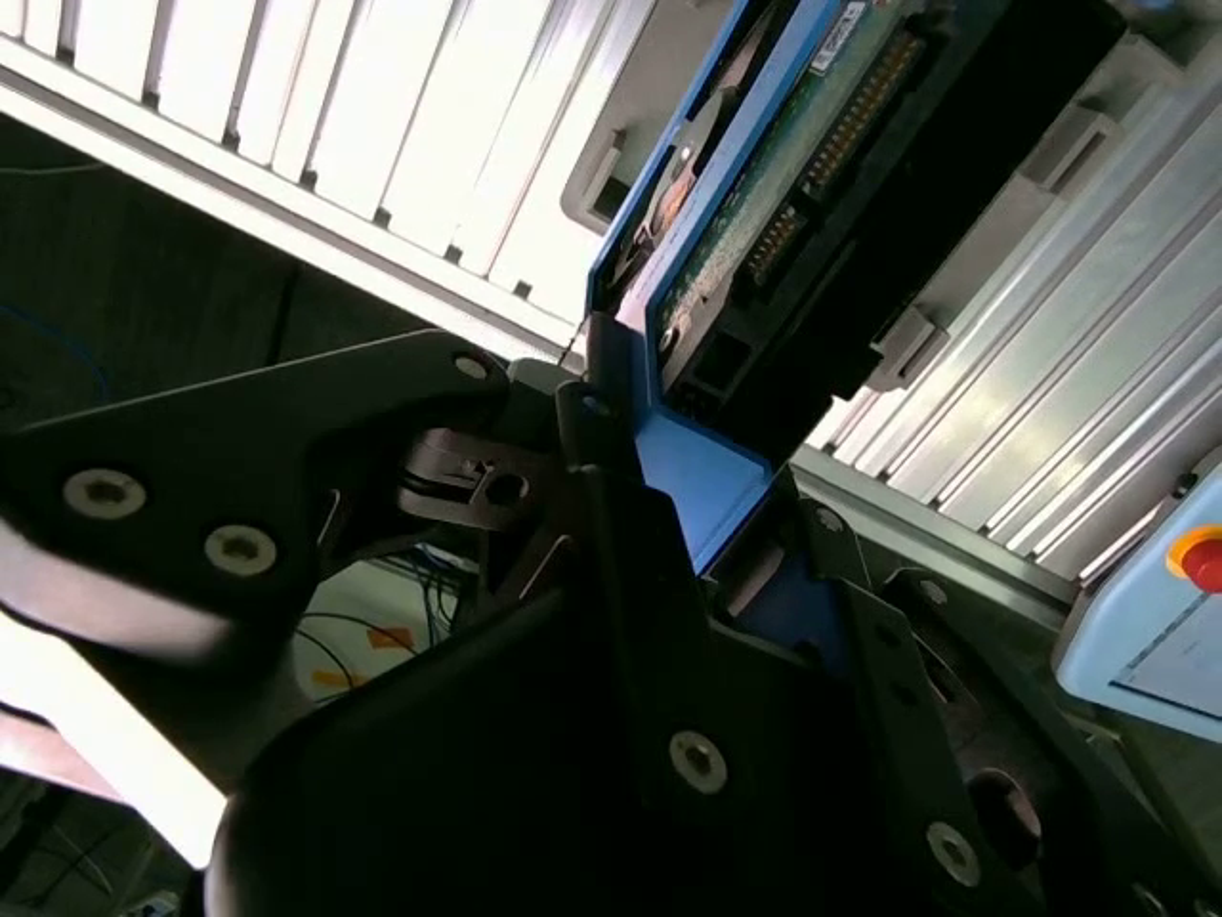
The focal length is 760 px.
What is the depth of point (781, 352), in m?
0.12
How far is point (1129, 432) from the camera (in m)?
0.43
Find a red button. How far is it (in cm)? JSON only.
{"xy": [1203, 562], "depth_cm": 40.4}
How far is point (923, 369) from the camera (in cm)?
38.3
